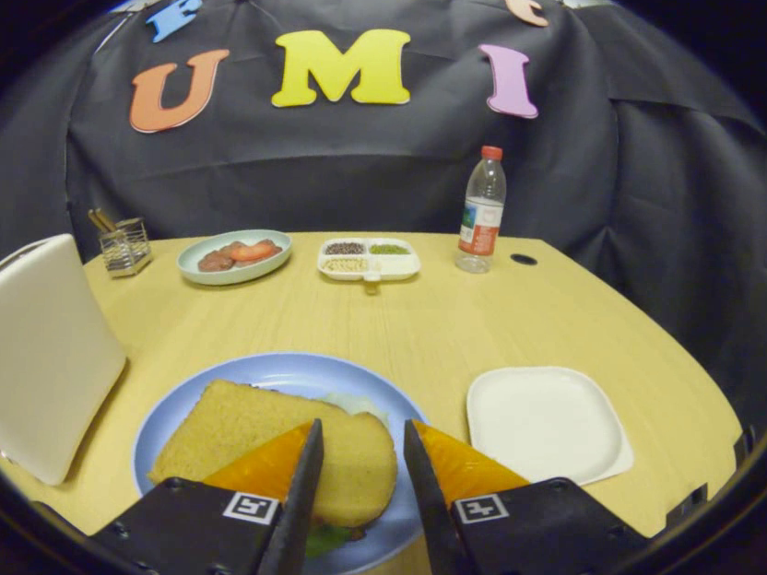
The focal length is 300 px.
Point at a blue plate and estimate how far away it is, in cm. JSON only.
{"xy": [293, 372], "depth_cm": 23.5}
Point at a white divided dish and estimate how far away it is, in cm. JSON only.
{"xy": [369, 258], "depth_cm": 47.9}
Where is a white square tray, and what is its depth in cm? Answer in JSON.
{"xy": [546, 422], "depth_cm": 19.6}
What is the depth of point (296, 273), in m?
0.456
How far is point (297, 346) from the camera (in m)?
0.291
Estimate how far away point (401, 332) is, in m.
0.322
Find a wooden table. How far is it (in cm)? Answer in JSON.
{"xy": [421, 327], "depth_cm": 33.1}
